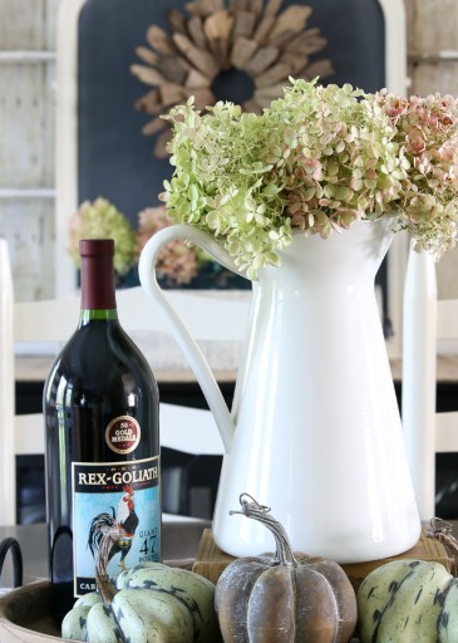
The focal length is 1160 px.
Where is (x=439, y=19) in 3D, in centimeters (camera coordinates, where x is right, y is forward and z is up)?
(50, 270, 71)

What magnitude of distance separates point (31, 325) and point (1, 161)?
140cm

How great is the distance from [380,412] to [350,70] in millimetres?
1981

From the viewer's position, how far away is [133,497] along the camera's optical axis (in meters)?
0.77

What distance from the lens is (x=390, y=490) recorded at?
0.80m

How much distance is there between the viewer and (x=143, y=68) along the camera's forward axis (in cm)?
266

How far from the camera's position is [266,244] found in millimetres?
766

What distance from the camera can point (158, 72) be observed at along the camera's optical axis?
2.66 metres

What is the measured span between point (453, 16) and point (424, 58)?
0.13 meters

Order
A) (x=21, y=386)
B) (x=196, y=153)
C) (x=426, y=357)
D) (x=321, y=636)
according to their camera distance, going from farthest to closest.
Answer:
(x=21, y=386), (x=426, y=357), (x=196, y=153), (x=321, y=636)

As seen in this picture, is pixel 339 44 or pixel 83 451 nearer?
pixel 83 451

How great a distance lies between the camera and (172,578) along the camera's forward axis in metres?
0.70

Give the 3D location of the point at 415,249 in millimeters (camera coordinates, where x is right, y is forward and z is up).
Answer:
(141, 865, 54)

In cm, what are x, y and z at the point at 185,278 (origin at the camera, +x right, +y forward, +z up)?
(-10, 257, 10)

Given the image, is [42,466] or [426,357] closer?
[426,357]

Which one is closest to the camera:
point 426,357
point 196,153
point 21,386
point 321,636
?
point 321,636

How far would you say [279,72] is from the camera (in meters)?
2.63

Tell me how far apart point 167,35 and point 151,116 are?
189 millimetres

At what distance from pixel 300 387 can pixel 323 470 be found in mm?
58

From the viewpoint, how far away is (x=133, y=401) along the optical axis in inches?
30.6

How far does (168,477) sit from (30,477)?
0.99 feet

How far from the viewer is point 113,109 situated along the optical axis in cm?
269

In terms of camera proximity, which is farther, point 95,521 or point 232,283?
point 232,283
